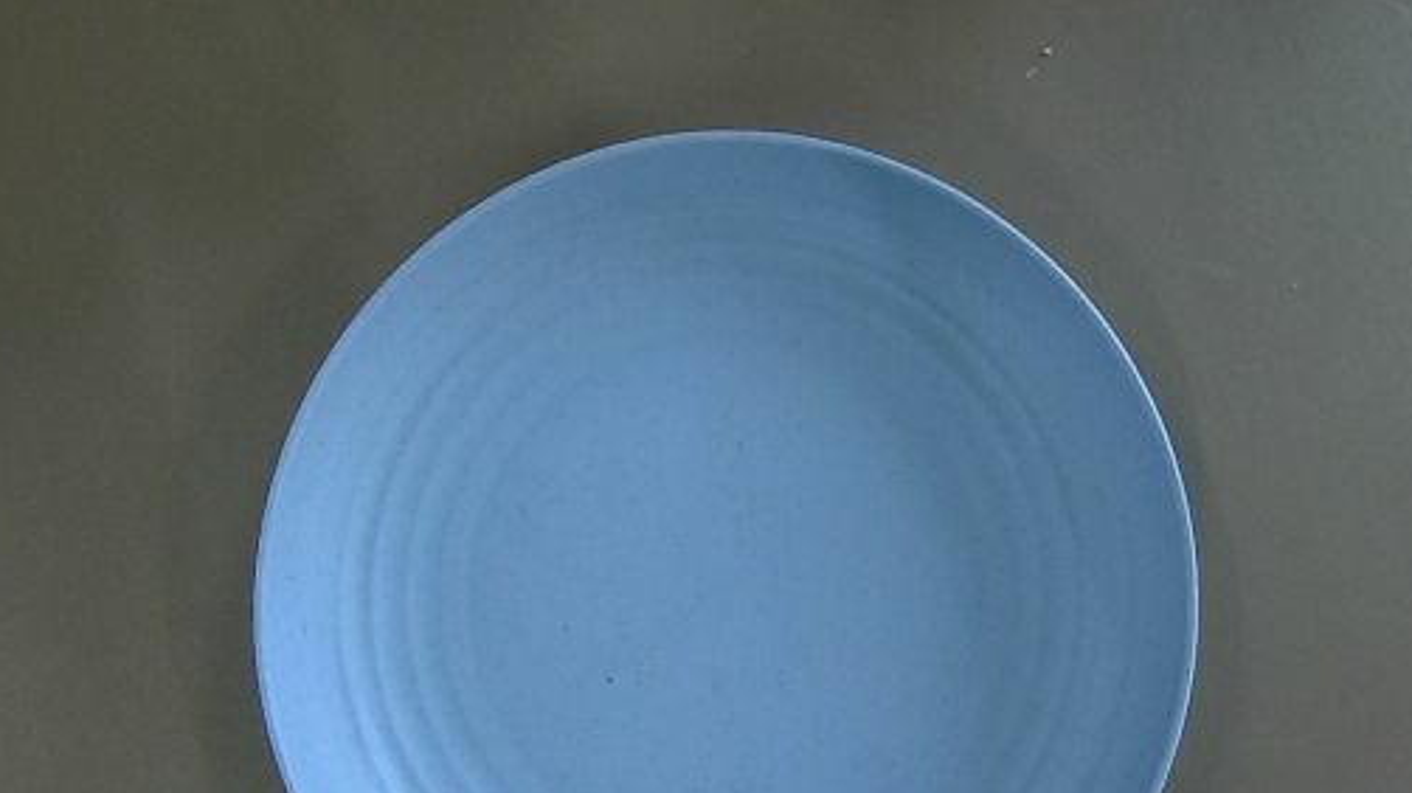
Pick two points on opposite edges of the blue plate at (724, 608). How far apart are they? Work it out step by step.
Physical size: about 23.2 cm
Edge pixels: (257, 608), (1194, 608)
Size in pixels = 1194 - 257 = 937 px
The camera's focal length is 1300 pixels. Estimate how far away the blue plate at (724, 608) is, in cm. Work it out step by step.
Depth = focal length * physical size / size in pixels = 1300 * 23.2 / 937 = 32.2 cm
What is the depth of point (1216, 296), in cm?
36.1
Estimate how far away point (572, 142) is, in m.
0.35
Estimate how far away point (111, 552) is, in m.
0.33
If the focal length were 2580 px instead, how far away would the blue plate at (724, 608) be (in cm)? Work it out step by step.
Depth = focal length * physical size / size in pixels = 2580 * 23.2 / 937 = 63.9 cm
